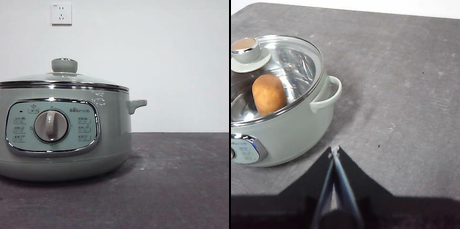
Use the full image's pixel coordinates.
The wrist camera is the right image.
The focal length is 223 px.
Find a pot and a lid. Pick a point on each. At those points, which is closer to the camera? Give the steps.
Pot: at (285, 134), depth ≈ 35.0 cm
Lid: at (256, 79), depth ≈ 42.6 cm
Depths: 35.0 < 42.6
Closer to the camera: pot
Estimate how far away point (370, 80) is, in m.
0.55
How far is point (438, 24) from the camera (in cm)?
68.3
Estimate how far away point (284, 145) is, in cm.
36.4
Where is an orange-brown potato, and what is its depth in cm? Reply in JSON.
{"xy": [268, 93], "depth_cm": 40.7}
